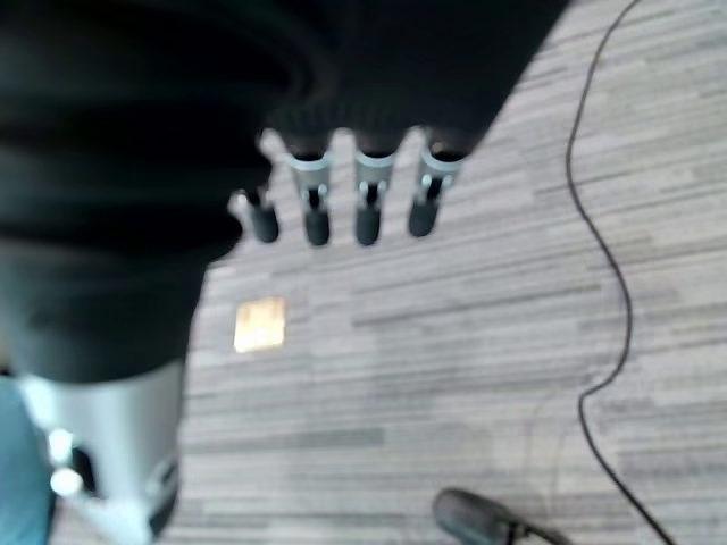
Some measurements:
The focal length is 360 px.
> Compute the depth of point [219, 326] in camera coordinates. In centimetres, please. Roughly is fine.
78 cm.
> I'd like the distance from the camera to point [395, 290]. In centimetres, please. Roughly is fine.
67 cm.
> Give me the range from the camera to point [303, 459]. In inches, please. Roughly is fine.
23 in.
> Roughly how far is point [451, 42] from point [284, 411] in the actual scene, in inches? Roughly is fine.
25 in.
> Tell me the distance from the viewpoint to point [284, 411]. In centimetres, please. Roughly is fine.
64 cm.
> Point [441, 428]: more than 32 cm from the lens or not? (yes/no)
Yes.
